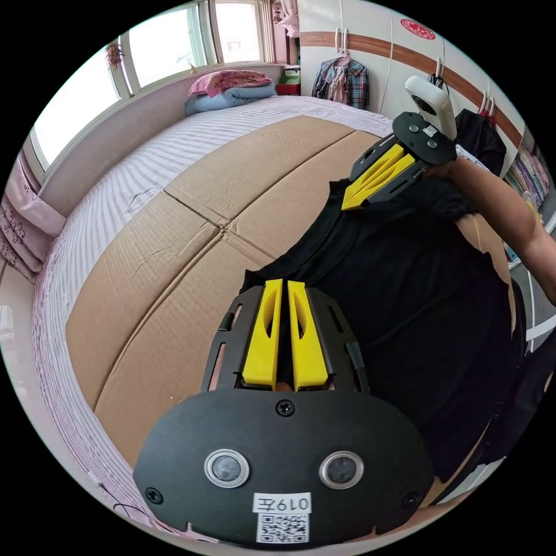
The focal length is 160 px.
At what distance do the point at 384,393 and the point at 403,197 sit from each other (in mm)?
431

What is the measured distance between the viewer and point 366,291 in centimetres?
23.1

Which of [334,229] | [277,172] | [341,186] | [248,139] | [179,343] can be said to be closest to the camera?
[179,343]

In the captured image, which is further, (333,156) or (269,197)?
(333,156)

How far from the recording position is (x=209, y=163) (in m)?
0.399

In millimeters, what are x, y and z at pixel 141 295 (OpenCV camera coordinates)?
(-273, 28, 251)

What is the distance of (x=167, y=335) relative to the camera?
0.740 ft

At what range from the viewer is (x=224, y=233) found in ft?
0.975

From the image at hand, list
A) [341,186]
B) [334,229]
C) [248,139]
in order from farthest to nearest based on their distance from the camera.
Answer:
[248,139] > [341,186] > [334,229]

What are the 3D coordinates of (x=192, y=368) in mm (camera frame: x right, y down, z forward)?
(-133, 131, 207)

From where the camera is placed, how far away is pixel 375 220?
282 millimetres

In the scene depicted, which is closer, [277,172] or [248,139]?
[277,172]

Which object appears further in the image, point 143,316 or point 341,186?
point 341,186

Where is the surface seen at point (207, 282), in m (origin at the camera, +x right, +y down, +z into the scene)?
(-0.123, 0.001, 0.260)

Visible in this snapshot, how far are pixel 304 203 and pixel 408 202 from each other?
0.270m

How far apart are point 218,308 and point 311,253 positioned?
17.1 centimetres

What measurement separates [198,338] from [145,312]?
130 millimetres

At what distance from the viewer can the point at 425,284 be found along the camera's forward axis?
0.738 feet

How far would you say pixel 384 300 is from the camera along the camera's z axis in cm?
22.2

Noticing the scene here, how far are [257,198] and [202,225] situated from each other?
0.425ft

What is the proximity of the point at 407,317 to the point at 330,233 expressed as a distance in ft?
0.624

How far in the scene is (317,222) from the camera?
28.6 centimetres

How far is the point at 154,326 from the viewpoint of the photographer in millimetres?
231
